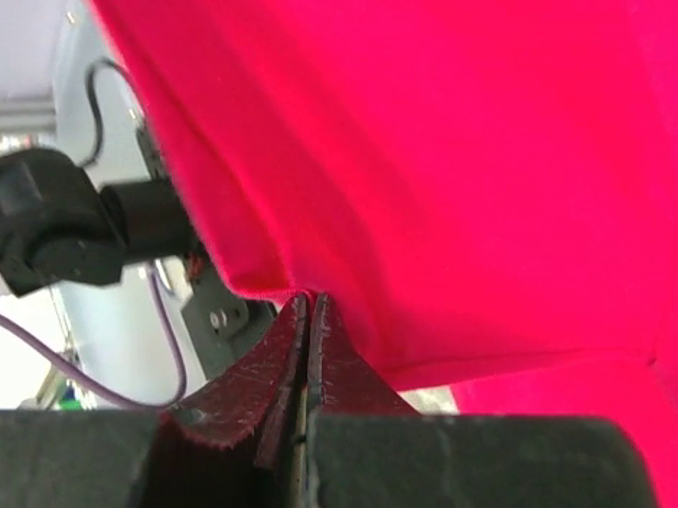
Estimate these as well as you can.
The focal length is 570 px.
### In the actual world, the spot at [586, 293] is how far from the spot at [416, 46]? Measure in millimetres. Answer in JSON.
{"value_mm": 95}

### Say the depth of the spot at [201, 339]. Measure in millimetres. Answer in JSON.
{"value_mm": 465}

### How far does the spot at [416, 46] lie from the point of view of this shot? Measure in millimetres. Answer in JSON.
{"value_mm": 167}

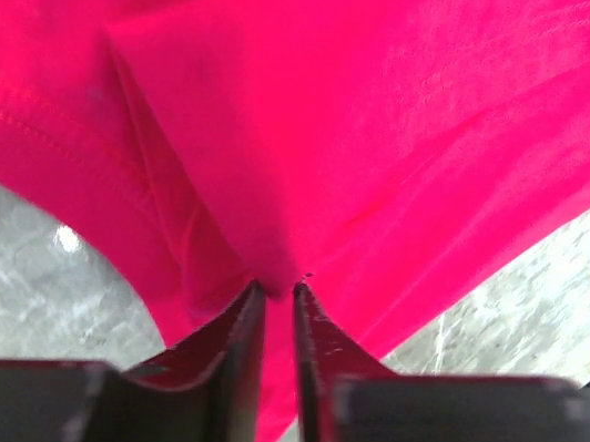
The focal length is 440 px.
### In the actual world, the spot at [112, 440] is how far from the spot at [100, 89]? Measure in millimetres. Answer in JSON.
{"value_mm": 107}

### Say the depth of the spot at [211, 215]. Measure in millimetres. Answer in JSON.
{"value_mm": 143}

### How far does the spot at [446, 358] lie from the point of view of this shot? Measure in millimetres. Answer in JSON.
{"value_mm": 240}

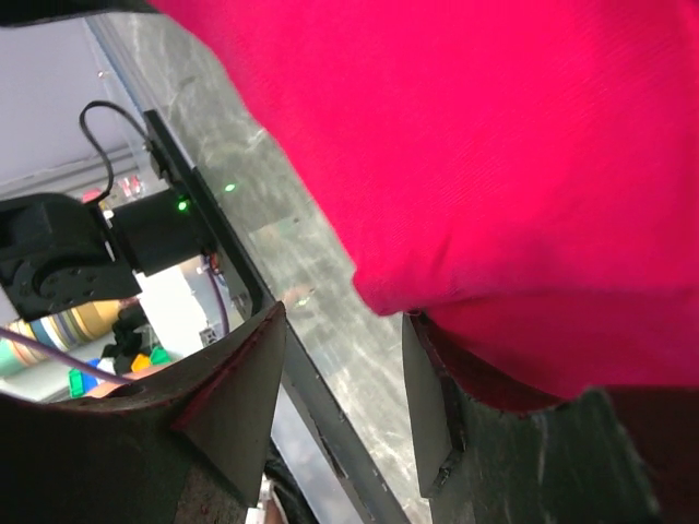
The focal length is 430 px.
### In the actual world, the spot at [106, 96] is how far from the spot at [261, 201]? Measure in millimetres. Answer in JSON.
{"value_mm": 470}

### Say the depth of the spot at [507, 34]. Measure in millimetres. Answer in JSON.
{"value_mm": 72}

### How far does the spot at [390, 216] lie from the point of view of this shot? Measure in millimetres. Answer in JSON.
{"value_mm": 118}

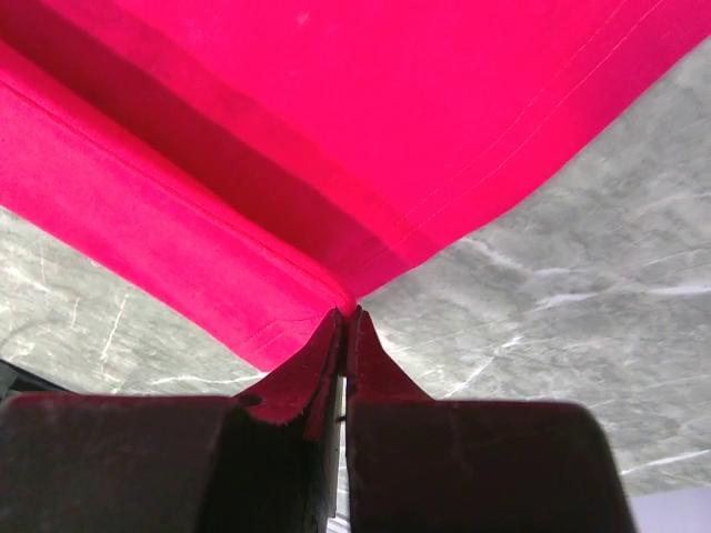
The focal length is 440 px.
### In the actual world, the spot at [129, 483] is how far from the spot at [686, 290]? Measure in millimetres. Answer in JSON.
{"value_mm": 182}

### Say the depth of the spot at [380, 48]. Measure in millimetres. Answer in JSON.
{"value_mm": 118}

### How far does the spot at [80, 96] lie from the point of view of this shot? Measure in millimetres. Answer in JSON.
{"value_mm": 146}

